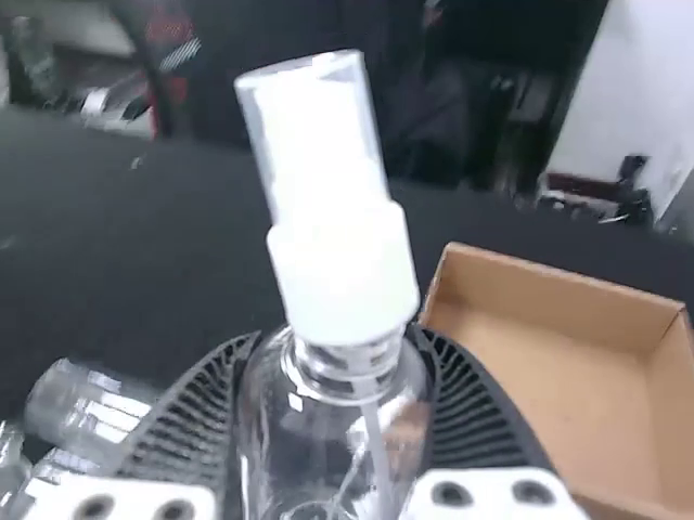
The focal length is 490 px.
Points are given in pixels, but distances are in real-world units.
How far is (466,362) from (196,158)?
0.424 meters

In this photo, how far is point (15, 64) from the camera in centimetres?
152.0

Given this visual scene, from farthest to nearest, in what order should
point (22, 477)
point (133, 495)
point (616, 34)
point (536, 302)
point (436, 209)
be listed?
1. point (616, 34)
2. point (436, 209)
3. point (536, 302)
4. point (22, 477)
5. point (133, 495)

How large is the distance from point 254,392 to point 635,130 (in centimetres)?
153.6

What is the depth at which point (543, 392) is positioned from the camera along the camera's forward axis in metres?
0.305

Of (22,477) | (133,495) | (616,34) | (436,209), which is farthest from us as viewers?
(616,34)

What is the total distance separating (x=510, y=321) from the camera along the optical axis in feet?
1.126

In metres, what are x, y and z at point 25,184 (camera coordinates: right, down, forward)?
(-0.287, -0.063, 0.451)

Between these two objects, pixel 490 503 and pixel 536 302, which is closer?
pixel 490 503

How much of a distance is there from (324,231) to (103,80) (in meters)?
2.006

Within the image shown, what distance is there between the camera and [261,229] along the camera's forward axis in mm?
407

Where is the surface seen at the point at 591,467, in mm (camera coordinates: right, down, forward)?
(139, 118, 272)

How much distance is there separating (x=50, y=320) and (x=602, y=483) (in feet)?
1.173

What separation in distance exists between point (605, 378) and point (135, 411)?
28.7 centimetres

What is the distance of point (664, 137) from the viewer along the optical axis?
1272 mm

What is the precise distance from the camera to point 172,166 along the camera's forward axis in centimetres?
47.1

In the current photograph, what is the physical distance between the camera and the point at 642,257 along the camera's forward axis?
0.391m

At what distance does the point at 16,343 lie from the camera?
0.326 metres

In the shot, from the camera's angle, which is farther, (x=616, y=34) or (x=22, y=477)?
(x=616, y=34)

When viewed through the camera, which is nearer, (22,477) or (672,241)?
(22,477)

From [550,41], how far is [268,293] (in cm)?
137.2

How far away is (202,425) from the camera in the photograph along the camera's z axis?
95 millimetres

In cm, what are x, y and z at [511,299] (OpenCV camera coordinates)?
(11.7, 3.1, 33.7)
